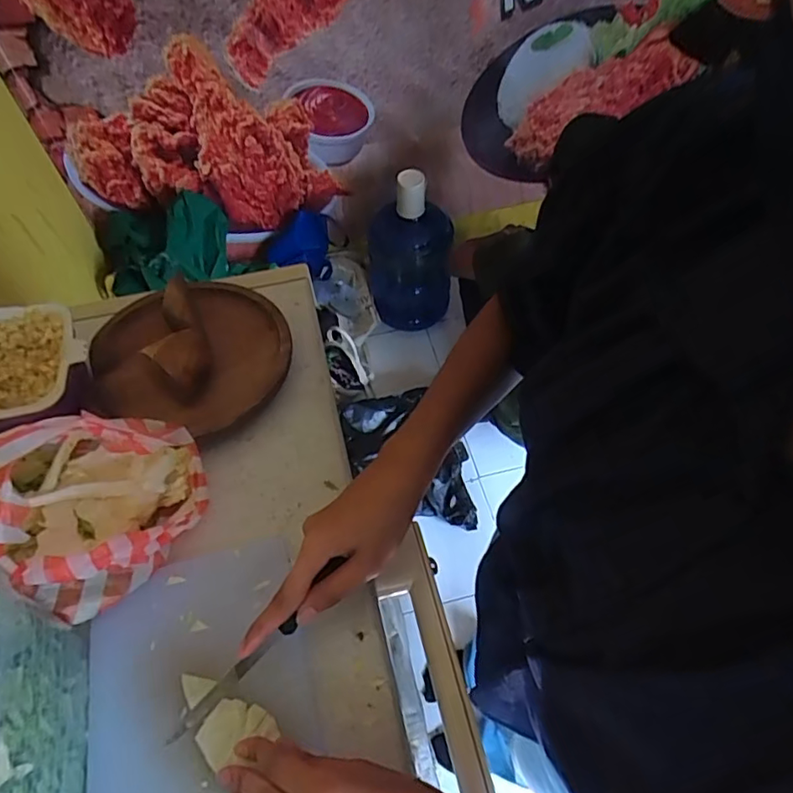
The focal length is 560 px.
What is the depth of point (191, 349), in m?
0.503
